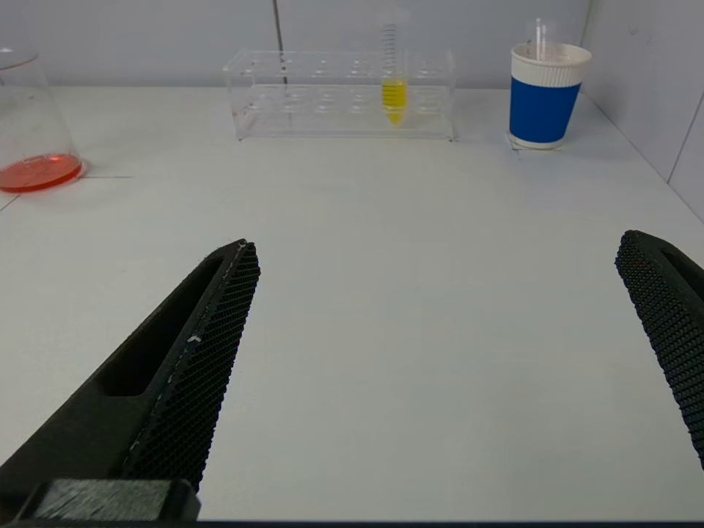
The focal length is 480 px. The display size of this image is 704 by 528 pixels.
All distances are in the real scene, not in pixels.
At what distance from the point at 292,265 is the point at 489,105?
384 mm

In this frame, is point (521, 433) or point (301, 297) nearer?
point (521, 433)

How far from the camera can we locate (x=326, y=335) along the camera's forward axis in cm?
29.5

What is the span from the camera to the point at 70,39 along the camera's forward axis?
2.221ft

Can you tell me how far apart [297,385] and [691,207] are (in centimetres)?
36.7

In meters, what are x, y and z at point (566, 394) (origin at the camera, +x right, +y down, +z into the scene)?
(0.117, 0.071, 0.248)

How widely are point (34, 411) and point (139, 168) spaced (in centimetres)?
28.5

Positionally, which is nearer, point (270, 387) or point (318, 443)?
point (318, 443)

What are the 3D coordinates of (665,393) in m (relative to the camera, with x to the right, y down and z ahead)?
(0.171, 0.071, 0.243)

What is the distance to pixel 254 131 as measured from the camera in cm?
54.1

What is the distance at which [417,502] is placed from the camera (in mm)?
209

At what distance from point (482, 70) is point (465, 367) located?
0.514 metres

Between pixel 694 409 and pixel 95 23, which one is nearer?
pixel 694 409

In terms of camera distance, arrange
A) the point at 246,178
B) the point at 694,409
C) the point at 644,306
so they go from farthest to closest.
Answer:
the point at 246,178, the point at 644,306, the point at 694,409

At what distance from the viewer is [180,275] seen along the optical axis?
352 mm

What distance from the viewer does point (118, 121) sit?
59.3 centimetres

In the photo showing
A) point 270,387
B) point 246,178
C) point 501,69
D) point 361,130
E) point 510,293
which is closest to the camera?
point 270,387

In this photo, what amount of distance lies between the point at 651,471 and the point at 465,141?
1.239ft

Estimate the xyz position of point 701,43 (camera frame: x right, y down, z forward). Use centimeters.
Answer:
(29.3, -18.6, 37.3)

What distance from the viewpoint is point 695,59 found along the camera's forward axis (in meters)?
0.382

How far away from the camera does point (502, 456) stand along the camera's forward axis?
224 millimetres

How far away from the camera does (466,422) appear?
24.0cm

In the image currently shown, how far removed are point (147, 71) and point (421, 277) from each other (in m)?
0.559
